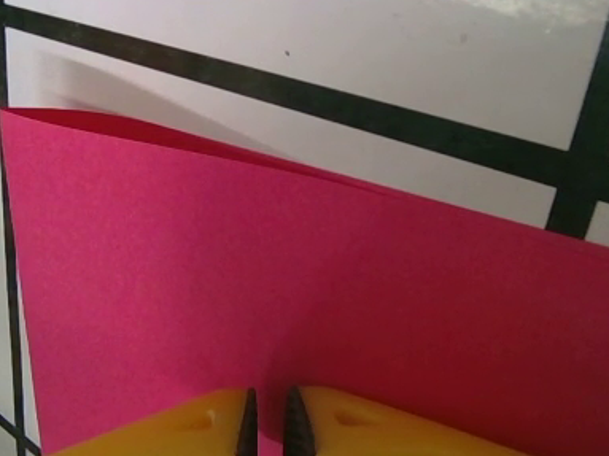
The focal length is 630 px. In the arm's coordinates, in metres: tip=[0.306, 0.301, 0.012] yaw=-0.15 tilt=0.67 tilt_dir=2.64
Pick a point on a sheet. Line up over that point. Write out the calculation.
Sheet: pixel (296, 291)
Going straight down, the gripper lands at: (279, 416)
Offset right in the image ≈ 0.003 m
Offset up in the image ≈ 0.022 m
Image right, in the arm's axes = (cos(yaw), sin(yaw)) = (cos(-0.15), sin(-0.15)) = (0.989, -0.149)
Image up, in the arm's axes = (-sin(yaw), cos(yaw)) = (0.149, 0.989)
Move = offset right × image right + offset up × image up = 0.003 × (0.989, -0.149) + 0.022 × (0.149, 0.989) = (0.006, 0.021) m
Goal = tip + move = (0.306, 0.301) + (0.006, 0.021) = (0.312, 0.322) m
Distance to move = √(0.006² + 0.021²) = 0.022 m
Lined up to begin with (within 0.02 m)? 0.022 ≥ 0.02, so no
